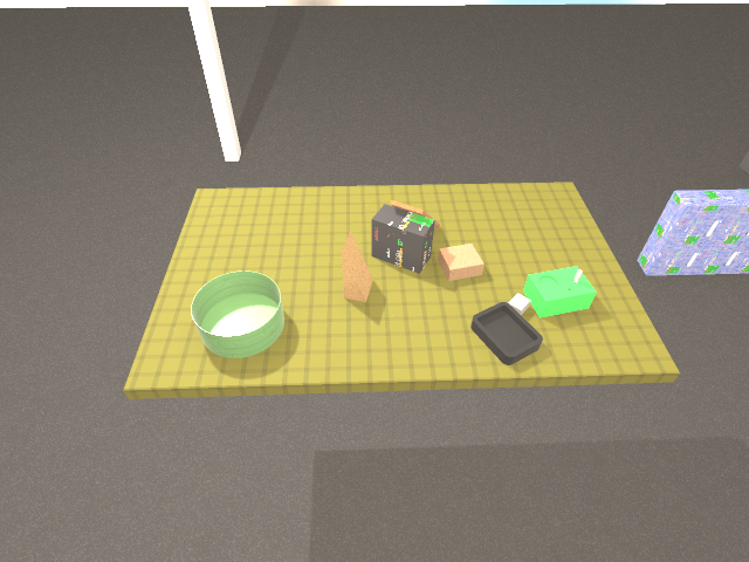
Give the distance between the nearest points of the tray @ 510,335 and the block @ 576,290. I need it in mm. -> 42mm
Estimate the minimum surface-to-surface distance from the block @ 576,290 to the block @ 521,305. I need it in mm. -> 8mm
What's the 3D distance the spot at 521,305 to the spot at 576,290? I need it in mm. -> 96mm
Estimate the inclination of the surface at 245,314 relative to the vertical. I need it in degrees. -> 90 deg
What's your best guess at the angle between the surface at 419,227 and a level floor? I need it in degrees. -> 1 deg
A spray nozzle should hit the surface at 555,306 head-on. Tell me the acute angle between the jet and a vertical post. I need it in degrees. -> 89 deg
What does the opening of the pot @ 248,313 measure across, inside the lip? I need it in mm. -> 141mm
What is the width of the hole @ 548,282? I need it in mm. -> 33mm
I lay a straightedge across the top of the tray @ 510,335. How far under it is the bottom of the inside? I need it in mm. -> 14mm
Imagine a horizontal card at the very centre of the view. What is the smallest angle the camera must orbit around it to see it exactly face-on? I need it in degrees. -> 44 deg
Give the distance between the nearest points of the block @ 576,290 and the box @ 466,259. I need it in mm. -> 81mm
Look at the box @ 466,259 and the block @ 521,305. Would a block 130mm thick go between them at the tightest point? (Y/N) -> N
